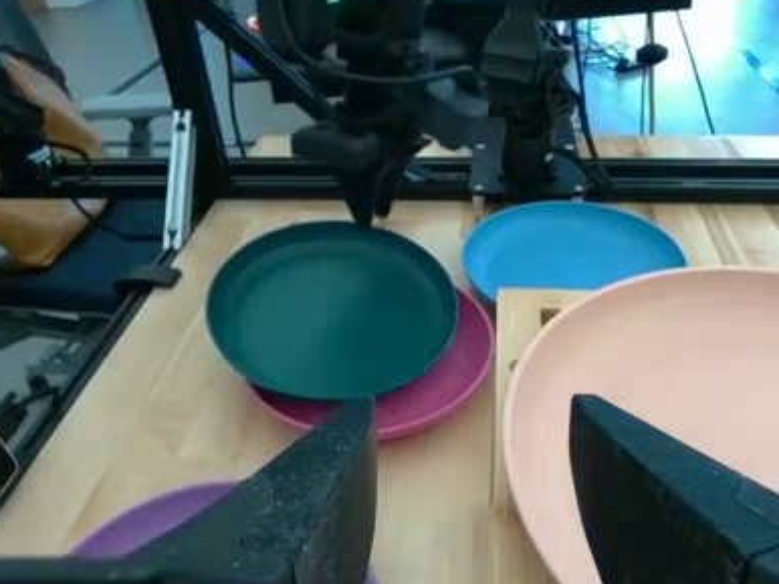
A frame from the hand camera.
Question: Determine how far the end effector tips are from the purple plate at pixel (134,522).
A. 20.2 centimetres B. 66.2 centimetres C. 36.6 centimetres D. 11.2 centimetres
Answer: C

